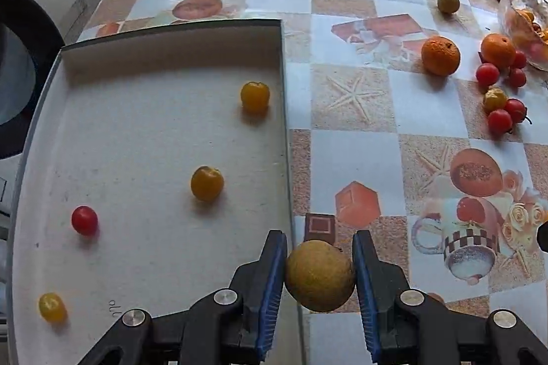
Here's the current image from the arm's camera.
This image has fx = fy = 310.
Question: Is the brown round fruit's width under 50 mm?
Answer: yes

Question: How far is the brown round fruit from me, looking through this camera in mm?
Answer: 99 mm

